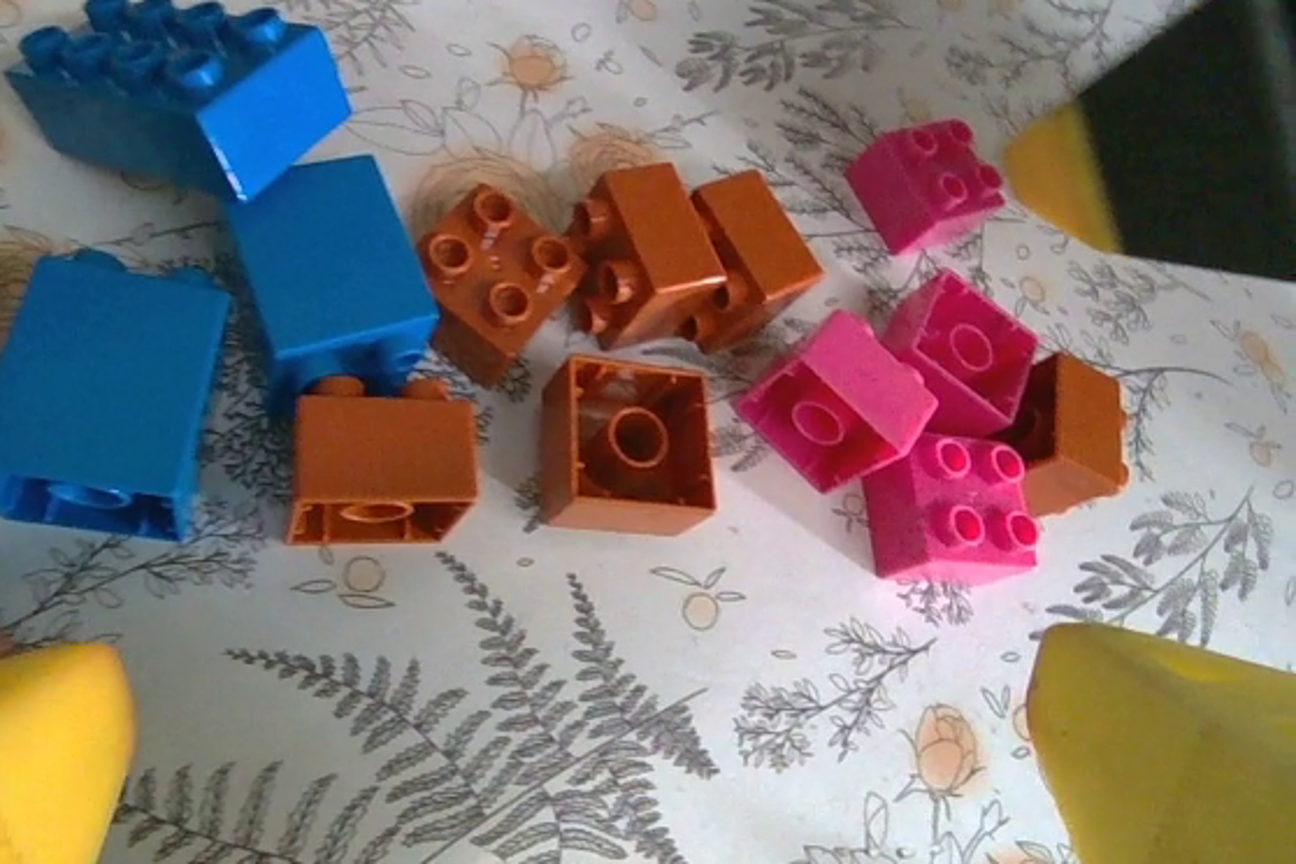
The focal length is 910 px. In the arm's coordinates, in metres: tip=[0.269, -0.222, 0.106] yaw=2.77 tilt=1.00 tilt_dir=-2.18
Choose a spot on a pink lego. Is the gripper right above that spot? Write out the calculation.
Pink lego: pixel (839, 405)
Where the gripper would land: (416, 757)
Error right in the image ≈ 0.084 m
Error up in the image ≈ 0.070 m
Image right, in the arm's axes = (cos(yaw), sin(yaw)) = (cos(2.77), sin(2.77)) = (-0.932, 0.363)
Image up, in the arm's axes = (-sin(yaw), cos(yaw)) = (-0.363, -0.932)
Move = error right * image right + error up * image up = 0.084 * (-0.932, 0.363) + 0.070 * (-0.363, -0.932) = (-0.104, -0.035) m
New position = tip + move = (0.269, -0.222) + (-0.104, -0.035) = (0.165, -0.257) m
Distance to move = sqrt((-0.104)^2 + (-0.035)^2) = 0.110 m
Lined up (within 0.02 m)? 0.110 >= 0.02, so no
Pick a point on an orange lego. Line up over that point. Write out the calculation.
Orange lego: pixel (384, 465)
Where the gripper would land: (416, 757)
Error right in the image ≈ -0.015 m
Error up in the image ≈ 0.044 m
Image right, in the arm's axes = (cos(yaw), sin(yaw)) = (cos(2.77), sin(2.77)) = (-0.932, 0.363)
Image up, in the arm's axes = (-sin(yaw), cos(yaw)) = (-0.363, -0.932)
Move = error right * image right + error up * image up = -0.015 * (-0.932, 0.363) + 0.044 * (-0.363, -0.932) = (-0.002, -0.046) m
New position = tip + move = (0.269, -0.222) + (-0.002, -0.046) = (0.267, -0.268) m
Distance to move = sqrt((-0.002)^2 + (-0.046)^2) = 0.046 m
Lined up to begin with (within 0.02 m)? 0.046 >= 0.02, so no
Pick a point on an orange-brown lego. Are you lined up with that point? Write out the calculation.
Orange-brown lego: pixel (628, 454)
Where the gripper would land: (416, 757)
Error right in the image ≈ 0.039 m
Error up in the image ≈ 0.059 m
Image right, in the arm's axes = (cos(yaw), sin(yaw)) = (cos(2.77), sin(2.77)) = (-0.932, 0.363)
Image up, in the arm's axes = (-sin(yaw), cos(yaw)) = (-0.363, -0.932)
Move = error right * image right + error up * image up = 0.039 * (-0.932, 0.363) + 0.059 * (-0.363, -0.932) = (-0.058, -0.041) m
New position = tip + move = (0.269, -0.222) + (-0.058, -0.041) = (0.211, -0.263) m
Distance to move = sqrt((-0.058)^2 + (-0.041)^2) = 0.071 m
Lined up (within 0.02 m)? 0.071 >= 0.02, so no
